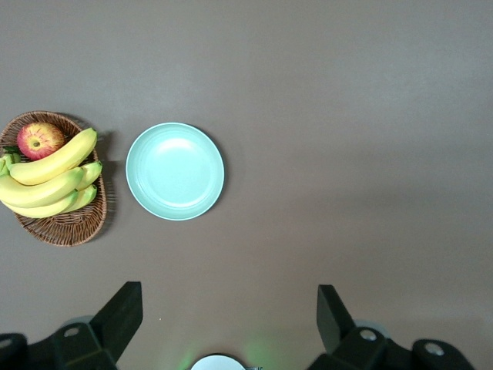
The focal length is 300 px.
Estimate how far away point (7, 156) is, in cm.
56.7
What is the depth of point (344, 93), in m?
0.578
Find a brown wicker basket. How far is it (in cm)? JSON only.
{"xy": [71, 229], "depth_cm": 64.3}
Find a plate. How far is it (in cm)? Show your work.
Position in the image: (175, 166)
Edge pixels: (125, 171), (223, 171)
Size in pixels = 223 - 125 = 98 px
Actual size ≈ 19.8 cm
Depth = focal length · actual size / size in pixels = 300 · 19.8 / 98 = 60.6 cm
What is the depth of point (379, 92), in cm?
57.5
